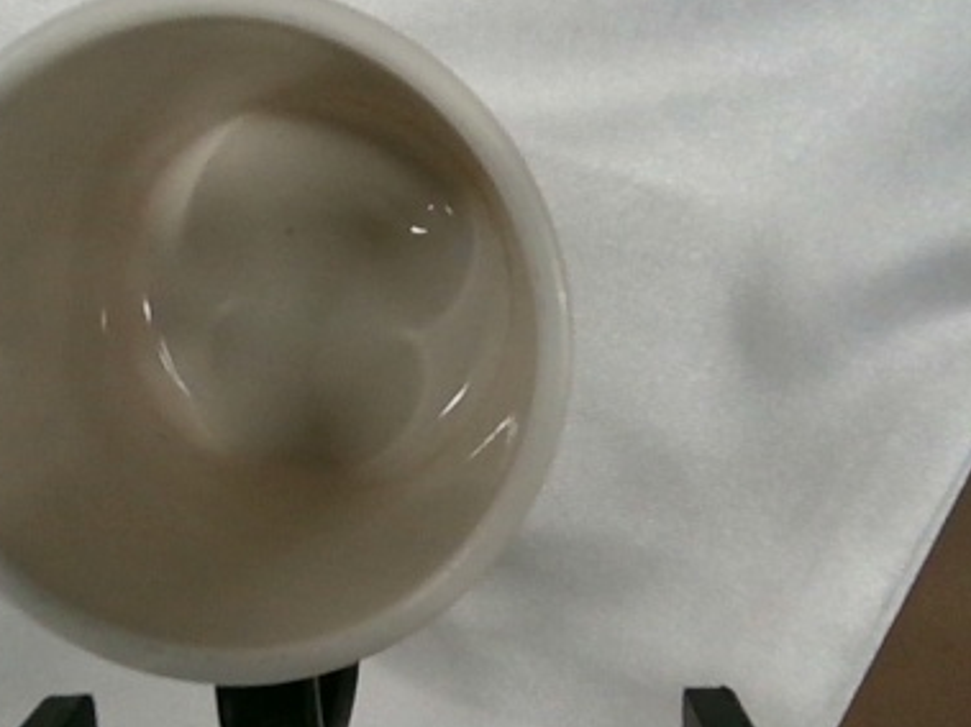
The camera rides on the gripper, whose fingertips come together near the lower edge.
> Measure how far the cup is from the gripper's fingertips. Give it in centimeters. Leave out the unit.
9
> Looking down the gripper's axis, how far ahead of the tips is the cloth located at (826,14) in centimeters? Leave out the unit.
5
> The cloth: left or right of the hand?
right
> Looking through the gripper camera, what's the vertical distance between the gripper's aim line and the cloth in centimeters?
12 up
